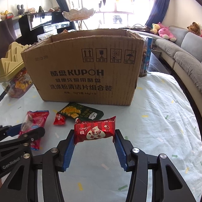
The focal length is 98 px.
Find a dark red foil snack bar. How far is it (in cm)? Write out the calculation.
Position in the image: (95, 131)
Endpoints: (74, 132), (115, 128)
Size in the image = √((115 - 74)² + (132 - 128)²) = 41 px
Real size ≈ 4.5 cm
Distance = focal length · real size / size in the image = 98 · 4.5 / 41 = 10.8 cm
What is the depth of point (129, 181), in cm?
11.2
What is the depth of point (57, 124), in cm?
19.5
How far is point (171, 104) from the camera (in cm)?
20.6
